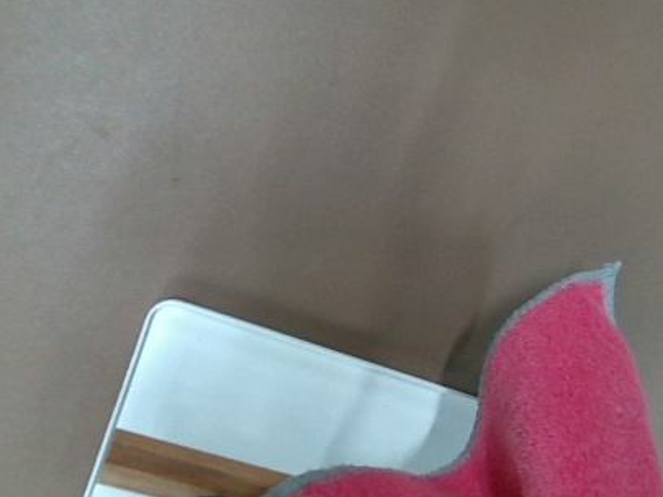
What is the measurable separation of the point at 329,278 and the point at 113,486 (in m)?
0.123

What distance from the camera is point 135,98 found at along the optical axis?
9.62 inches

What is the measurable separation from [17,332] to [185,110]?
109mm

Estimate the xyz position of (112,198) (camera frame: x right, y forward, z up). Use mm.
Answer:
(-85, 245, 19)

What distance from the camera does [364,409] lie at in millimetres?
270

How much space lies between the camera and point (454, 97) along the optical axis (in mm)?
275

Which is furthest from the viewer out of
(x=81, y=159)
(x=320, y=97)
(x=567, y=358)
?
(x=320, y=97)

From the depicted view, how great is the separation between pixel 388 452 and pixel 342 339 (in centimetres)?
5.4

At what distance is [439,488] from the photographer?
7.07 inches

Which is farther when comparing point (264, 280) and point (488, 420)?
point (264, 280)

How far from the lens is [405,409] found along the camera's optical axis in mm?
274

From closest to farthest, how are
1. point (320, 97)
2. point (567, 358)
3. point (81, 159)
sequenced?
point (567, 358) → point (81, 159) → point (320, 97)

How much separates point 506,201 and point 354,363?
3.86 inches

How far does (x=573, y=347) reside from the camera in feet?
0.726

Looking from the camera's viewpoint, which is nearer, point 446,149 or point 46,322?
point 46,322

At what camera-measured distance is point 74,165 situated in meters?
0.241

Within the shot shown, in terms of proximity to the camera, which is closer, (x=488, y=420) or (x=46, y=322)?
(x=488, y=420)

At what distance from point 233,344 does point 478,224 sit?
11.8 centimetres

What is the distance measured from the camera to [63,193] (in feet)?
0.789

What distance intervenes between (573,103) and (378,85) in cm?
9.0

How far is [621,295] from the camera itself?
0.993 ft

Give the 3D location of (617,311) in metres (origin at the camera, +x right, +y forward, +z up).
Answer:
(0.135, 0.303, -0.030)

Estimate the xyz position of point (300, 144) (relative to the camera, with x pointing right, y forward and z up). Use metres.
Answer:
(-0.013, 0.261, 0.042)
